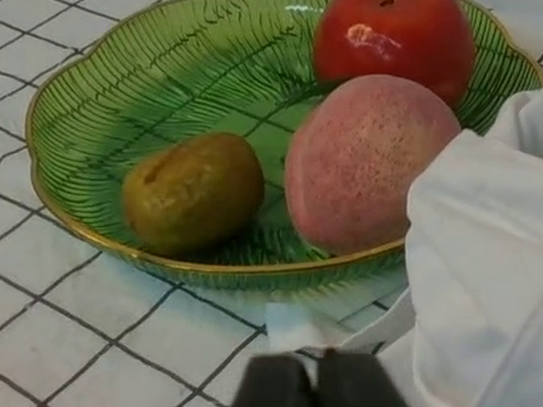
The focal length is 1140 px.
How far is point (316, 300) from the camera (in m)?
0.480
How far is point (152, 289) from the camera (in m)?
0.510
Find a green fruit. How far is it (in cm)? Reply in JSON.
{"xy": [192, 187], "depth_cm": 49.7}
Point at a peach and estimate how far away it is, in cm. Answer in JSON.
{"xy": [371, 137], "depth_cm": 46.2}
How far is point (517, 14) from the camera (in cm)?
66.3
